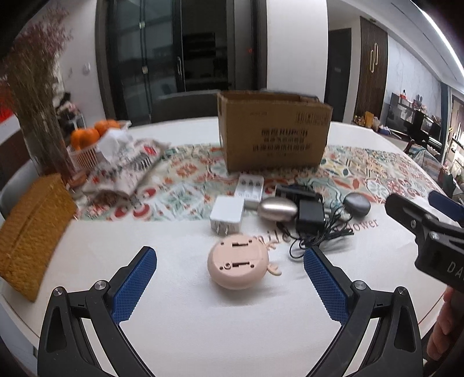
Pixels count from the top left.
Query: Nudge the fabric tissue pouch a little leftward in the picture: are the white battery charger and the fabric tissue pouch then further apart or closer together? Answer in JSON.
Result: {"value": "further apart"}
Query: After a horizontal flip of the picture, would the fabric tissue pouch sit further to the left or right than the white plug adapter near (227, 214)? Answer in JSON.
Result: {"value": "right"}
